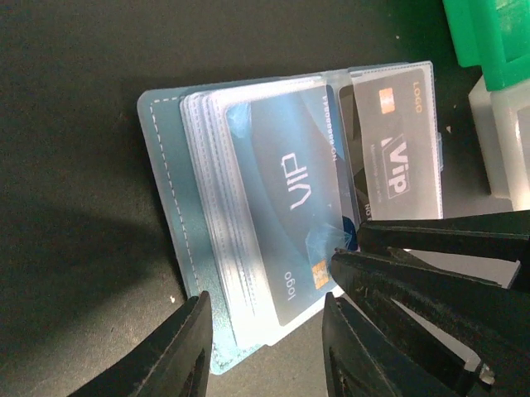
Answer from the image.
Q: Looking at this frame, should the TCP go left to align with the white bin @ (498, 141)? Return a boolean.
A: false
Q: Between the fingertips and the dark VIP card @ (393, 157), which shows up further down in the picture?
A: the fingertips
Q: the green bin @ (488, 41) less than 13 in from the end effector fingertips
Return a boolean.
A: true
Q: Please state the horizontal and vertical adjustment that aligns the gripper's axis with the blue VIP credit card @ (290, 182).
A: 0.8 cm right; 2.5 cm up
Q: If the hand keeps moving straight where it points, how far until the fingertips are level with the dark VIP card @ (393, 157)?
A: 8.0 cm
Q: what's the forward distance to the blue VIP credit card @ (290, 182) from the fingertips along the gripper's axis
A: 4.1 cm
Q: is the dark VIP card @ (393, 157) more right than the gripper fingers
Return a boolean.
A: true
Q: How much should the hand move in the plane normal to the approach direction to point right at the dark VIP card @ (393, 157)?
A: 6.0 cm right; 2.2 cm up
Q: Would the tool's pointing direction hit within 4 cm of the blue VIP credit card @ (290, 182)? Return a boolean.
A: true
